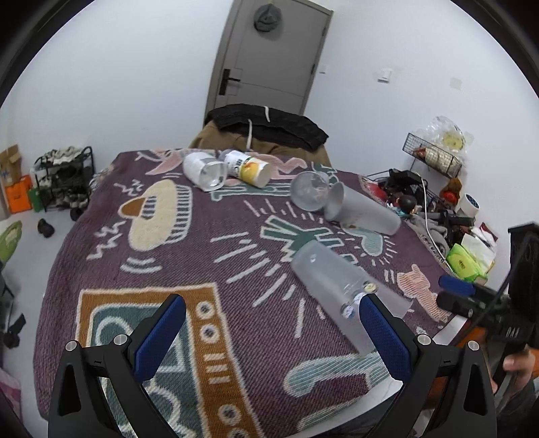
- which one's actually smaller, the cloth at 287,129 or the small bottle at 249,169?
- the small bottle
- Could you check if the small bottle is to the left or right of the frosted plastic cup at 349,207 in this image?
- left
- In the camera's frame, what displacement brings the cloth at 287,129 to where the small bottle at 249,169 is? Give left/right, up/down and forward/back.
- 11.2cm left, 27.1cm down and 30.3cm back
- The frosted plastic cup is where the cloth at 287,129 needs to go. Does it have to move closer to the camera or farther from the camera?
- closer
